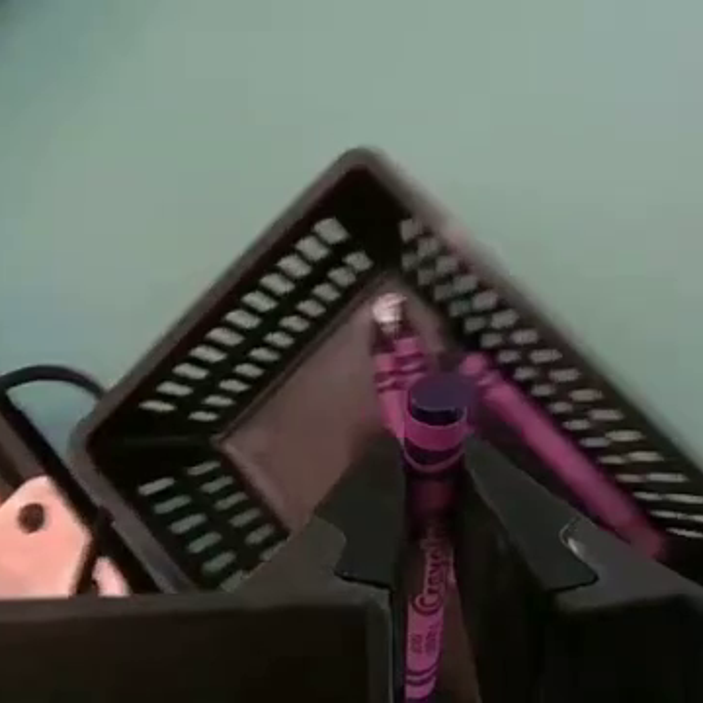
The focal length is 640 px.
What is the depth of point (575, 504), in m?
0.180
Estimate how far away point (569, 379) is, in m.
0.161
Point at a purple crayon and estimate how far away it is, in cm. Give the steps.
Location: (596, 491)
Opposite edges: (462, 361), (658, 551)
Size in pixels = √((658 - 462)² + (551 - 361)²) = 273 px
Physical size ≈ 7.5 cm
Depth = focal length · physical size / size in pixels = 640 · 7.5 / 273 = 17.6 cm
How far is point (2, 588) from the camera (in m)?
0.193
